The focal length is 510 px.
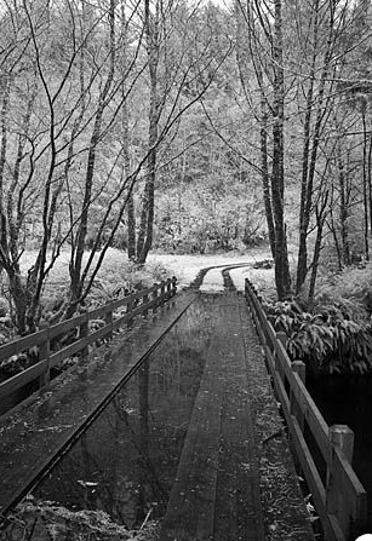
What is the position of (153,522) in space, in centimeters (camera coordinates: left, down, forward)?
(14, 107, 226)

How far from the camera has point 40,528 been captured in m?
2.15

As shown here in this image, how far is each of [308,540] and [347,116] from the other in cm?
370

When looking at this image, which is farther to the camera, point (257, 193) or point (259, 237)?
point (259, 237)

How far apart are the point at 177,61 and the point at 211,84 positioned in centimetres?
63

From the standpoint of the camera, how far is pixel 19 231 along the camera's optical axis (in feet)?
18.3

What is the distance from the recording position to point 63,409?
362cm

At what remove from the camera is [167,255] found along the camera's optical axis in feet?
37.9

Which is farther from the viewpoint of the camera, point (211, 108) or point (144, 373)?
point (211, 108)

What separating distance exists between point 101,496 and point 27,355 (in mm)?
3975

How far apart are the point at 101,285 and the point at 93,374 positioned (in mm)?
3276

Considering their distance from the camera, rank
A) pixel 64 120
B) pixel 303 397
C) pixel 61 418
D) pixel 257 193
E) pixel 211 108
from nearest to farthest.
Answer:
pixel 303 397 < pixel 61 418 < pixel 64 120 < pixel 211 108 < pixel 257 193

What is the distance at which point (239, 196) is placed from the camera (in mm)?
11086

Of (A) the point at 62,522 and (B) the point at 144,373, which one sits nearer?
(A) the point at 62,522

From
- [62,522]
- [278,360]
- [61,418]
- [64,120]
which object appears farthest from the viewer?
[64,120]

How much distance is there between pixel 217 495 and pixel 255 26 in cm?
585

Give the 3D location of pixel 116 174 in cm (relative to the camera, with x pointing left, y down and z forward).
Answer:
(86, -120, 622)

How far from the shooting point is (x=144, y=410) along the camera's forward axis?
12.4 ft

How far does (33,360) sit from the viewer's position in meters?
6.25

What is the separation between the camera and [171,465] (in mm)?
2872

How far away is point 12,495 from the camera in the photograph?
7.76 feet

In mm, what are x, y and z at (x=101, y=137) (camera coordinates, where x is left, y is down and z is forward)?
(954, -1501, 5568)

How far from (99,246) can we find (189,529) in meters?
4.60
